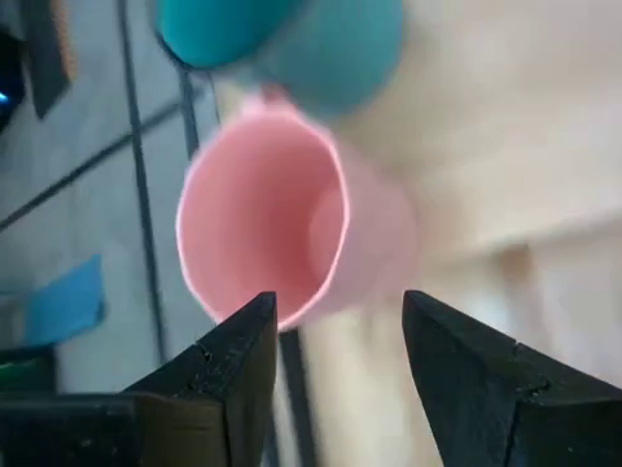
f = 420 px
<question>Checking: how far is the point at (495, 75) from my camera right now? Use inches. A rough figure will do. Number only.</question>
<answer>9</answer>
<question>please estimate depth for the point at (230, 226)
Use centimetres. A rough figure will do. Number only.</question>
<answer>21</answer>
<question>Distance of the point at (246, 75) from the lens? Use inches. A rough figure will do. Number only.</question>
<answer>8</answer>
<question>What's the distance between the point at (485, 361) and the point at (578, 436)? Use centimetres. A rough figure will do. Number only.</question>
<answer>2</answer>
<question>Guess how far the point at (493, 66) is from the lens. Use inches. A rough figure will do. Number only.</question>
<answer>9</answer>
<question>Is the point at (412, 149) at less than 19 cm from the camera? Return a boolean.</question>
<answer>False</answer>
